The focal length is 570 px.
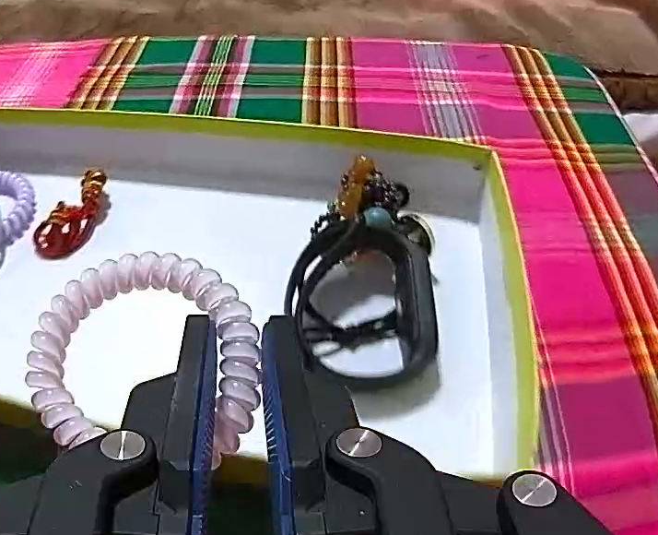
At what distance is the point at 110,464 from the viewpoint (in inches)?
2.75

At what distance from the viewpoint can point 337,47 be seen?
366 millimetres

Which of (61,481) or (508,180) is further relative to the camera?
(508,180)

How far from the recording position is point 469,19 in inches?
20.20

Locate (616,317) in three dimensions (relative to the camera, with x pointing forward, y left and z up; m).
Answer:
(0.227, -0.127, -0.025)

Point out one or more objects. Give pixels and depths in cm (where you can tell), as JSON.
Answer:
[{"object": "yellow-rimmed white tray", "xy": [505, 237], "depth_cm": 22.1}, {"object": "red bead charm", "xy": [67, 223], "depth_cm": 23.4}, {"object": "pink spiral hair tie", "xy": [136, 320]}]

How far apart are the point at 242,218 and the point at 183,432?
0.18 m

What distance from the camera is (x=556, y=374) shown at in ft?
0.69

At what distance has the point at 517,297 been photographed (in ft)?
0.65

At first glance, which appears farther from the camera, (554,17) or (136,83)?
(554,17)

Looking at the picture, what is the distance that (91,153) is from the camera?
0.26 m

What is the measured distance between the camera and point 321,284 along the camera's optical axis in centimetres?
22.9

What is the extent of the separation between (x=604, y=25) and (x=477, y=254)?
1.544 feet

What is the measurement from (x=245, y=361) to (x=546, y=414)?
13.1cm

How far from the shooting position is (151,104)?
31.3 centimetres

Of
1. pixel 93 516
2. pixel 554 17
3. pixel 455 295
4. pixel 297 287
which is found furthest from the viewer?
pixel 554 17

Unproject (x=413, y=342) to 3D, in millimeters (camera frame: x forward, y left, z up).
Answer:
(196, -30, -26)

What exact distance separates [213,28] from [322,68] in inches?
9.01
